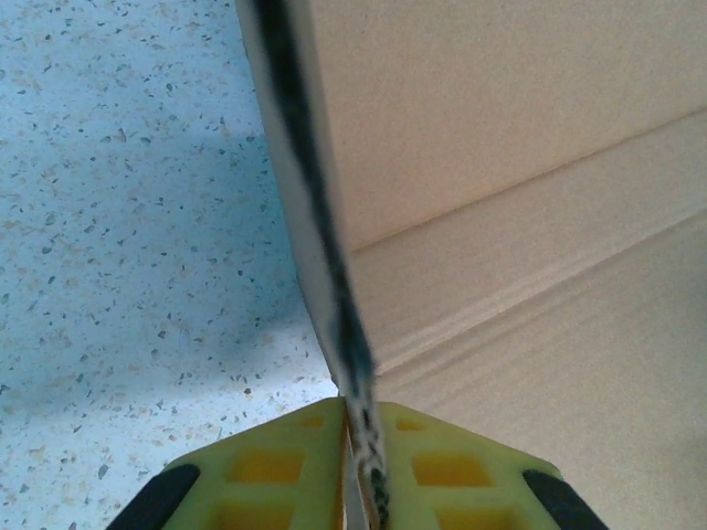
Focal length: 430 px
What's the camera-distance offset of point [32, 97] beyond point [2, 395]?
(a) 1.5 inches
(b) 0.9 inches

b

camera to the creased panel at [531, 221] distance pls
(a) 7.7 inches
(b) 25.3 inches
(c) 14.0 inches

a

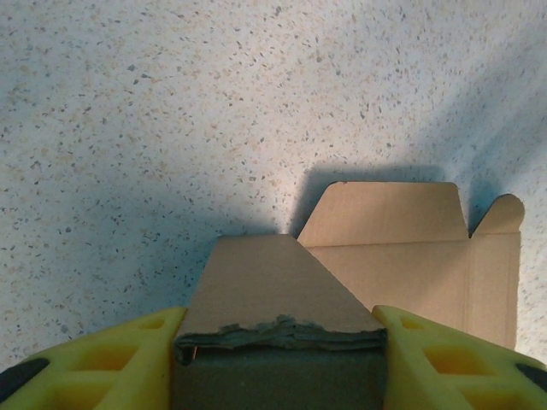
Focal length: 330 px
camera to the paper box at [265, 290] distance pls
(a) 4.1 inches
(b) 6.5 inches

a

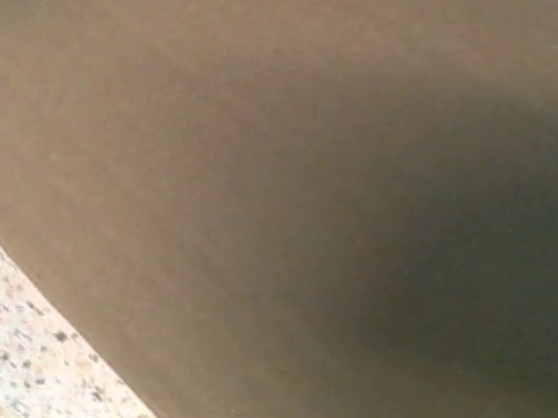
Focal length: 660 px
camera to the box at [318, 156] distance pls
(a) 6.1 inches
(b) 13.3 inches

a

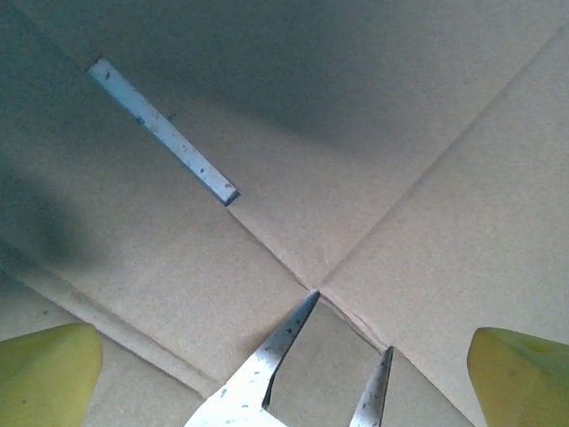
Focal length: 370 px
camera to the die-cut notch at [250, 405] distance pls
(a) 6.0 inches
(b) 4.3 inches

a

